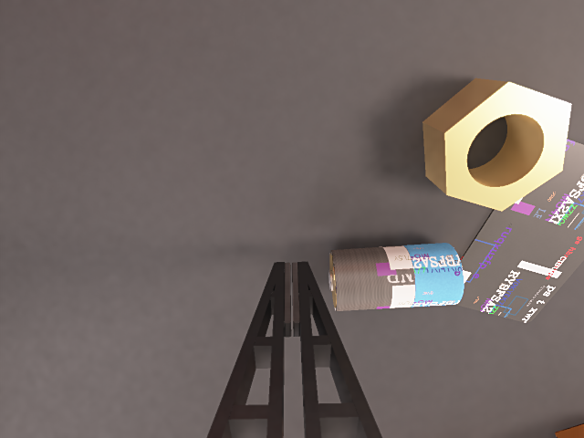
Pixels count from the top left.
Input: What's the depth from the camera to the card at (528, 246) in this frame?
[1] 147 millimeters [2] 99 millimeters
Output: [1]
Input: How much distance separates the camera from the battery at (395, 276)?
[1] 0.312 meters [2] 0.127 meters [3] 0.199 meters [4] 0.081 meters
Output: [2]
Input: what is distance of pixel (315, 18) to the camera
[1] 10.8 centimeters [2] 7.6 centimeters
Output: [1]
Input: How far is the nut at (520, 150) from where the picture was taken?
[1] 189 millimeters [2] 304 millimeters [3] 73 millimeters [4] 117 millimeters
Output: [4]
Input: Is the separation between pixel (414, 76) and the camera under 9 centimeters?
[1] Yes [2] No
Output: [2]
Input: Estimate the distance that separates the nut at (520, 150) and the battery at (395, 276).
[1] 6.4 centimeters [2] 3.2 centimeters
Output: [1]
